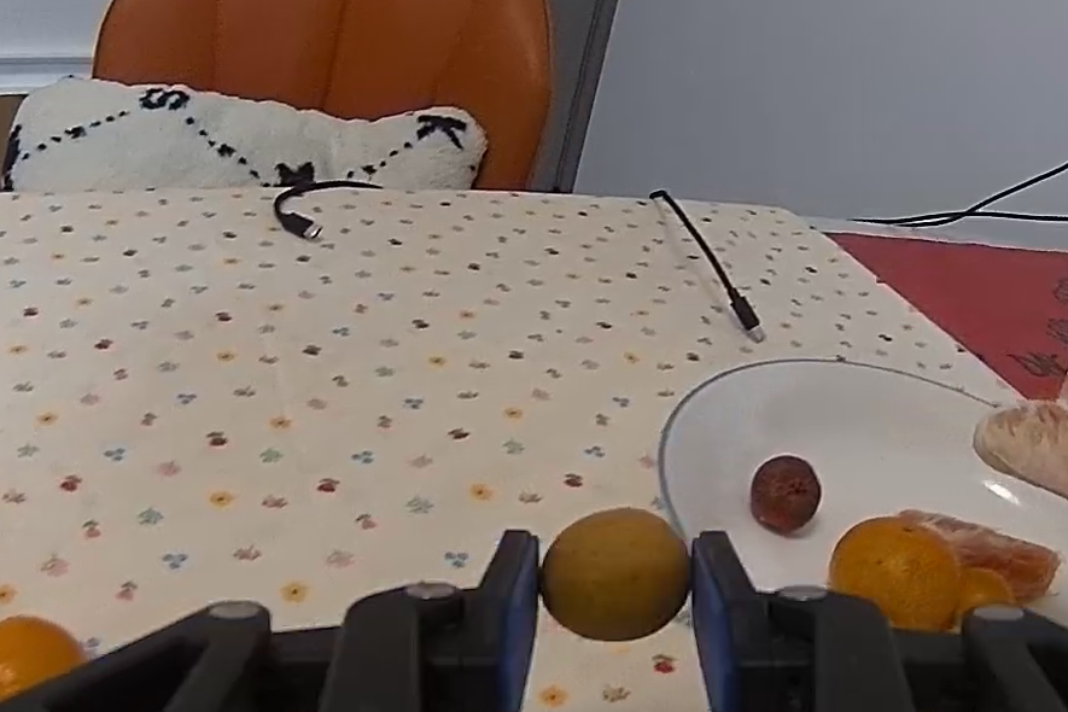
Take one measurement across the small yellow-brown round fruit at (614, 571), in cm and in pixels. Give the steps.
True size ≈ 2.3 cm
Opposite edges: (614, 509), (614, 640)
Size in pixels = 640 − 509 = 131 px
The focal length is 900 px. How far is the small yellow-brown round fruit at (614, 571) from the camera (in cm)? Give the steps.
Depth = focal length × true size ÷ size in pixels = 900 × 2.3 ÷ 131 = 15.8 cm
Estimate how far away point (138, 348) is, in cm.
32.6
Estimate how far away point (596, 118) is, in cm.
190.0
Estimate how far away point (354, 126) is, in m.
0.82
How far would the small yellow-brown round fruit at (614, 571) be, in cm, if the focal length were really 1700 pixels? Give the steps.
Depth = focal length × true size ÷ size in pixels = 1700 × 2.3 ÷ 131 = 29.8 cm
